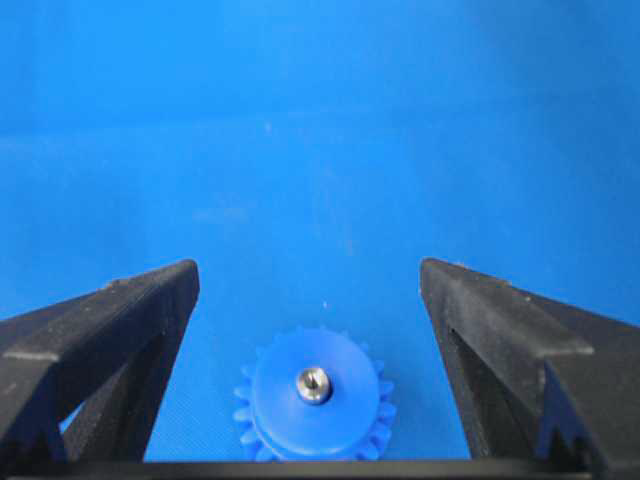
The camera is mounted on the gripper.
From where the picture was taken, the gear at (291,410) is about 0.24 metres away.
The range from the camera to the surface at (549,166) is 0.36 metres.
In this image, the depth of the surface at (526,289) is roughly 0.31 metres.
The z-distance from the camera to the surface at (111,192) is 0.34 metres.
